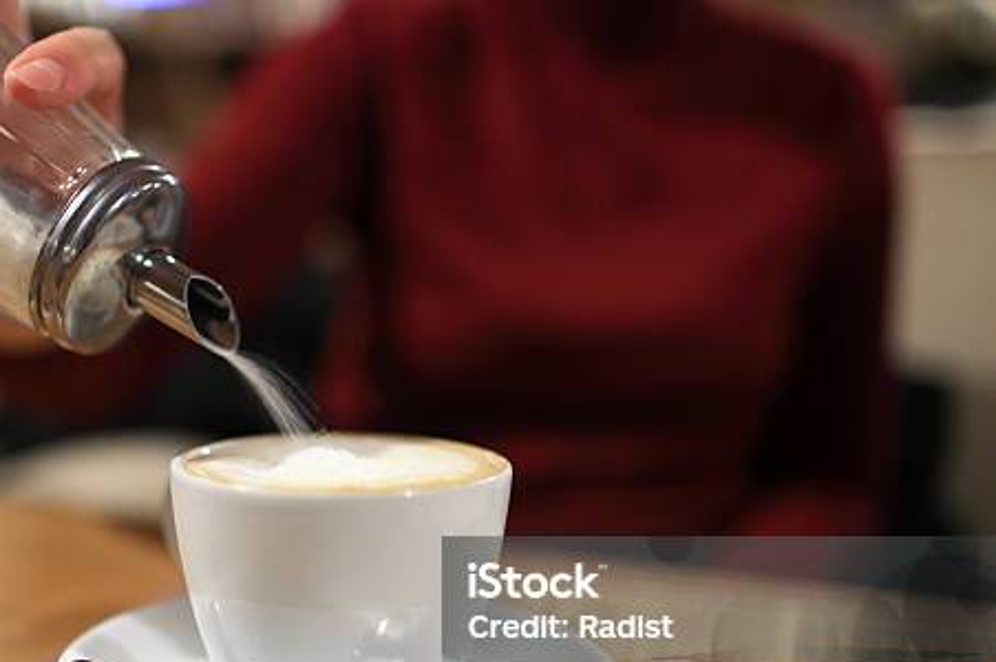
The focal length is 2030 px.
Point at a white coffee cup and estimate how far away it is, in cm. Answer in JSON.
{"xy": [330, 572], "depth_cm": 54.1}
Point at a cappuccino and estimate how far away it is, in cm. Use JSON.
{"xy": [345, 464], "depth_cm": 56.3}
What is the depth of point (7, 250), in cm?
58.8
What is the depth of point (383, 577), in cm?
54.4
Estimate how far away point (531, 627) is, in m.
0.61
